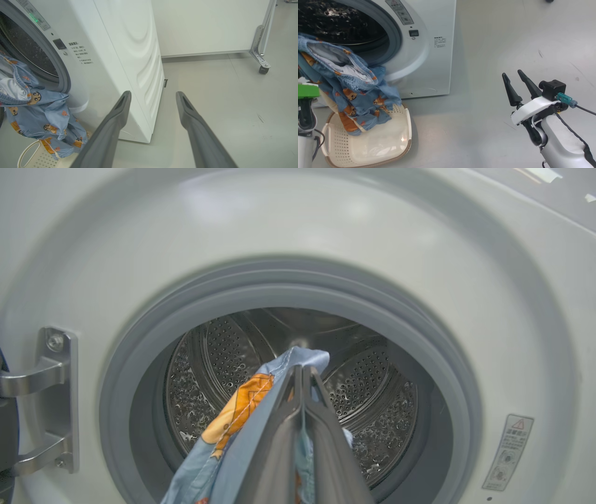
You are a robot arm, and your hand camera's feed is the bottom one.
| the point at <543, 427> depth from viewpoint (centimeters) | 17.8 |
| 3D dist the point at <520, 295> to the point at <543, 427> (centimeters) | 11.9 |
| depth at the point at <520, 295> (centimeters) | 15.3 |
